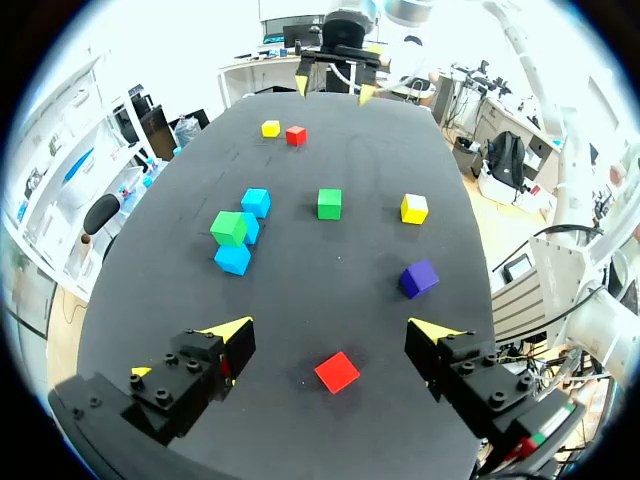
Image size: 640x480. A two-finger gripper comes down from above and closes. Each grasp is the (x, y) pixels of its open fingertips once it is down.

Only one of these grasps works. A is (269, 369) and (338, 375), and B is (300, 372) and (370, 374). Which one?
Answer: B

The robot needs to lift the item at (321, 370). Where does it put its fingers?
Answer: [[314, 385], [357, 356]]

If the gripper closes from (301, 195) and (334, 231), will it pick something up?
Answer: No

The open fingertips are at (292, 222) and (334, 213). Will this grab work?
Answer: No

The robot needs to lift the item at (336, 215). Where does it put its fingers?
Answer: [[311, 208], [347, 209]]

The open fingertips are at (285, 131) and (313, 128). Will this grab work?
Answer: No

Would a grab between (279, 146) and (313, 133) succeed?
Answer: Yes

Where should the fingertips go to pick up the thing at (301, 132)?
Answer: [[281, 140], [311, 137]]

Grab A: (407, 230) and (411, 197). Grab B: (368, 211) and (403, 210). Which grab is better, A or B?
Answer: A

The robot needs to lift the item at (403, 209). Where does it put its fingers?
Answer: [[394, 211], [427, 216]]

